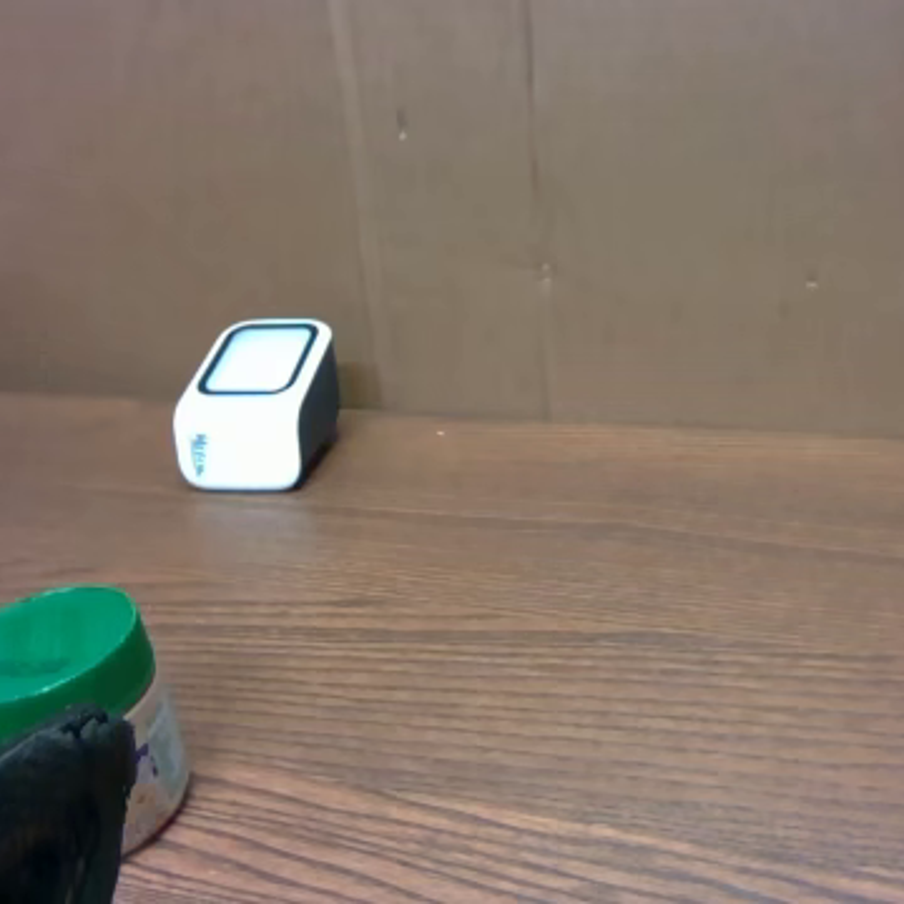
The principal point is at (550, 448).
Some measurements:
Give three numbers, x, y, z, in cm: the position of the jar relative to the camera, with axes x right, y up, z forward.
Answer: -17.2, -7.1, 27.8
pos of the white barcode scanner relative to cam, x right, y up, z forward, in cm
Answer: -19.6, 2.9, 54.9
